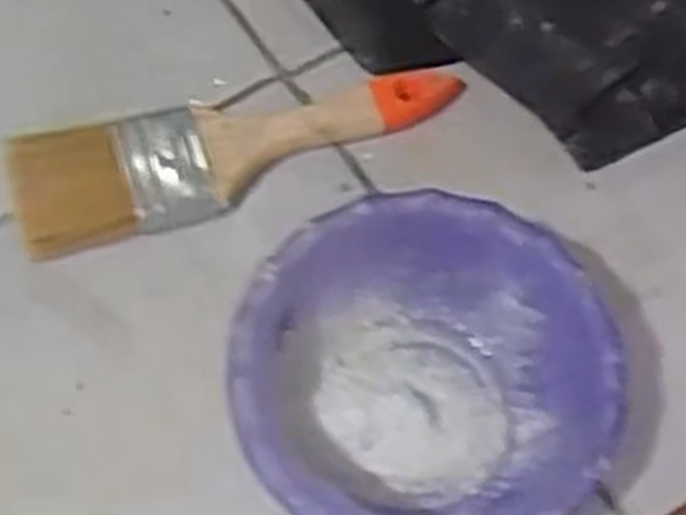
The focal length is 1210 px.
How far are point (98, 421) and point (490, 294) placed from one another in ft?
0.50

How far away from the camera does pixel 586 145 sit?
1.590 feet

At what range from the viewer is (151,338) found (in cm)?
45.1

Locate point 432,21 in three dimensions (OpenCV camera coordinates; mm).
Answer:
(37, -99, 507)

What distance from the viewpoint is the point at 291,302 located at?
431 mm

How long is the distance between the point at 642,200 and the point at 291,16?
170mm

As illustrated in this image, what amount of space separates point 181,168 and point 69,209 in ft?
0.15

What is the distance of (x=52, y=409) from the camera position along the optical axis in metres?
0.44

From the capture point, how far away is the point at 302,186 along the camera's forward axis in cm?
48.7

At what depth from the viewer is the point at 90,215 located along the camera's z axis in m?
0.47

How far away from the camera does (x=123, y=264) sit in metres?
0.46

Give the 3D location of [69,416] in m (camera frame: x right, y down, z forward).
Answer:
(-0.100, 0.058, 0.443)

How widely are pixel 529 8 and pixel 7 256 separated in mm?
234

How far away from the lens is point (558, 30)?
498mm

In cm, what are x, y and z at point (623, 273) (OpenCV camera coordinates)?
(11.1, 0.6, 48.0)

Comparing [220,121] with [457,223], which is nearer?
[457,223]

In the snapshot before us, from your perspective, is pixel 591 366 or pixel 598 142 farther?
pixel 598 142

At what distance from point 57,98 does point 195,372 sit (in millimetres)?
141

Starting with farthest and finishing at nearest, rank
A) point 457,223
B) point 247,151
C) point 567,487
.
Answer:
point 247,151
point 457,223
point 567,487

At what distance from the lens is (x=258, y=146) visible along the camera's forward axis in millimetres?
482

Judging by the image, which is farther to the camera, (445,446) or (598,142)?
(598,142)

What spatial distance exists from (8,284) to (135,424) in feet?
0.25

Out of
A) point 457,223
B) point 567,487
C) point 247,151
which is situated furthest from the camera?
point 247,151
